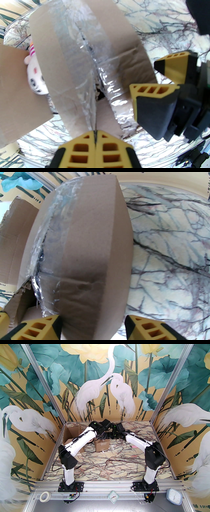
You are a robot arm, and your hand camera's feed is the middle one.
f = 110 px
What's the depth to the box @ (91,245)? Measure in cm.
The box @ (91,245) is at a depth of 8.7 cm.
What vertical jog, in the gripper's own frame, puts the fingertips in line with the box @ (91,245)? Measure in cm.
For the arm to point straight at the box @ (91,245), its up/down shift in the gripper's own frame is 5.3 cm up.
Work out how far left or right the box @ (91,245) is from the claw. Measure in cm.
Measured left/right from the fingertips, the box @ (91,245) sits 0.4 cm to the left.
